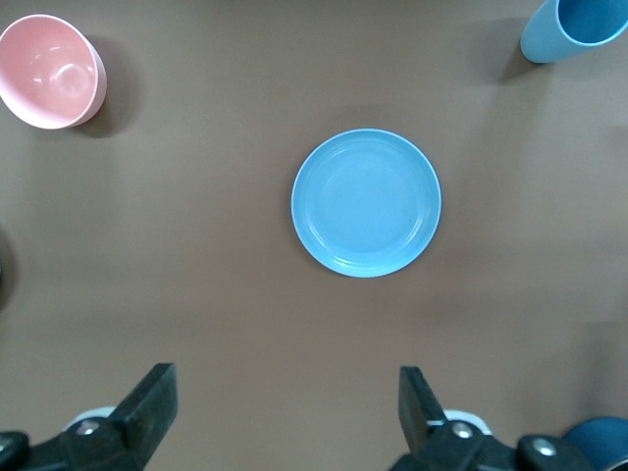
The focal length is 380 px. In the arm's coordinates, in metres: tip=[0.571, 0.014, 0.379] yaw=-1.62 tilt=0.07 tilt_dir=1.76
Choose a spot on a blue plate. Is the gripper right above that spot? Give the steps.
Blue plate: at (367, 188)
Going straight down, the gripper lands at: (324, 243)
Offset right in the image ≈ 0.060 m
Offset up in the image ≈ 0.076 m
Image right, in the arm's axes = (cos(yaw), sin(yaw)) = (cos(-1.62), sin(-1.62)) = (-0.049, -0.999)
Image up, in the arm's axes = (-sin(yaw), cos(yaw)) = (0.999, -0.049)
Move = offset right × image right + offset up × image up = 0.060 × (-0.049, -0.999) + 0.076 × (0.999, -0.049) = (0.073, -0.064) m
Goal = tip + move = (0.571, 0.014) + (0.073, -0.064) = (0.644, -0.050) m
Length of the move = √(0.073² + (-0.064)²) = 0.097 m
Lined up (within 0.02 m)? 0.097 ≥ 0.02, so no
